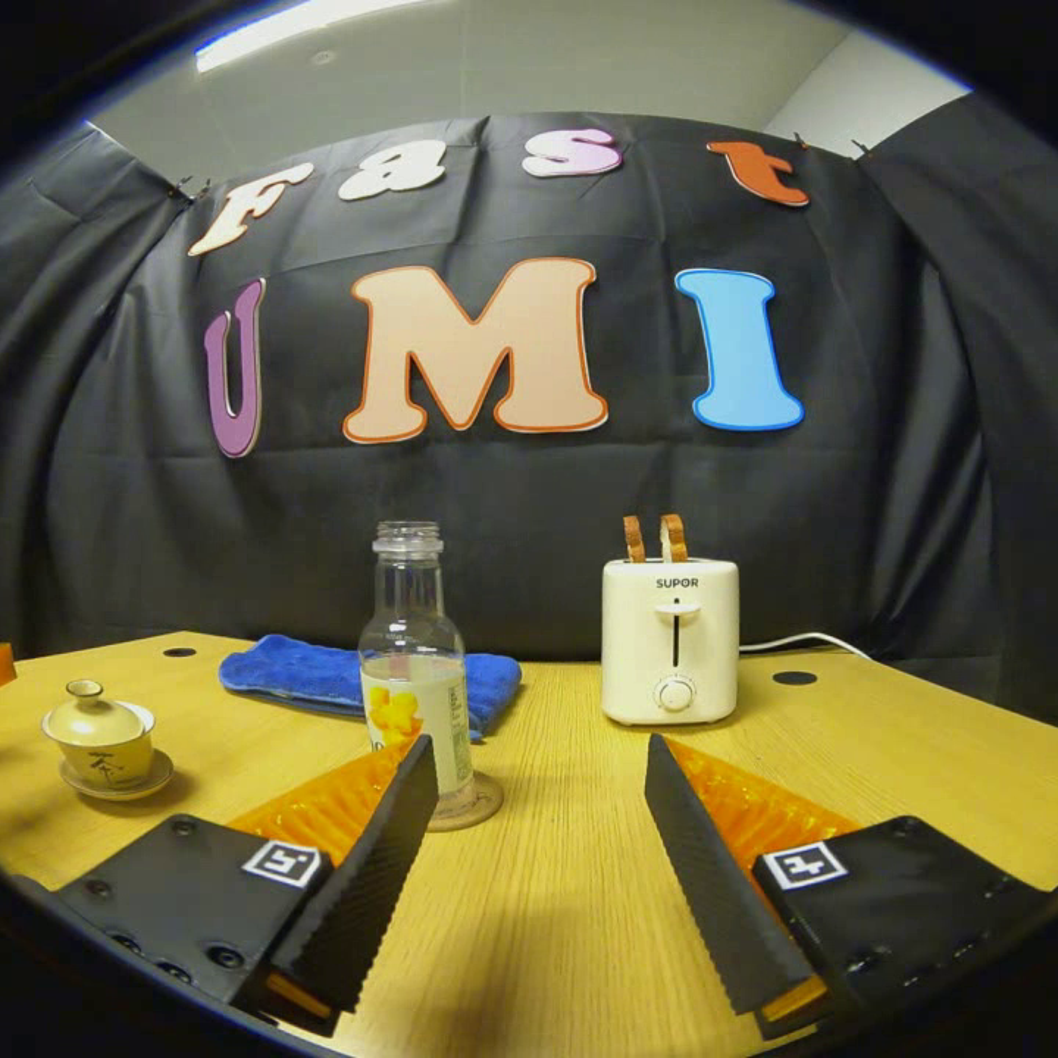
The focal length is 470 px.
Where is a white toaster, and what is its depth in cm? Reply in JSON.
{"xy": [673, 600], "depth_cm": 36.9}
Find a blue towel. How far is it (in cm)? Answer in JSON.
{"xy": [300, 673], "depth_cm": 40.9}
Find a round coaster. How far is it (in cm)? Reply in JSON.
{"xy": [470, 810], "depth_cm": 23.7}
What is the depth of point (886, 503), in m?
0.545
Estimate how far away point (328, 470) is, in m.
0.635
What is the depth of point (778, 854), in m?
0.064
